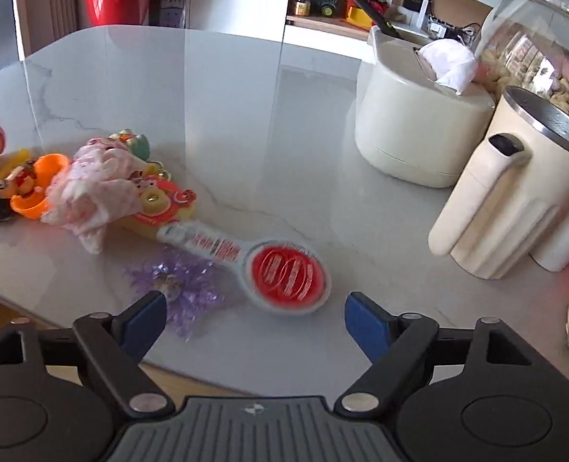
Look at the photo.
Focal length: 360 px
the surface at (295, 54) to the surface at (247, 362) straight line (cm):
49.1
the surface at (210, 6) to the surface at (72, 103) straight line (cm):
101.7
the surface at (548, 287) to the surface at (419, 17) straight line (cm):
134.3
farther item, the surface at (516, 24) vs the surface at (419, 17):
surface at (419, 17)
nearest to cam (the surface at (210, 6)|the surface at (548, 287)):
surface at (548, 287)
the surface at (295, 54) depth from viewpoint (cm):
52.7
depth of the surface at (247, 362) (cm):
19.3
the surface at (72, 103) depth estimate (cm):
36.3
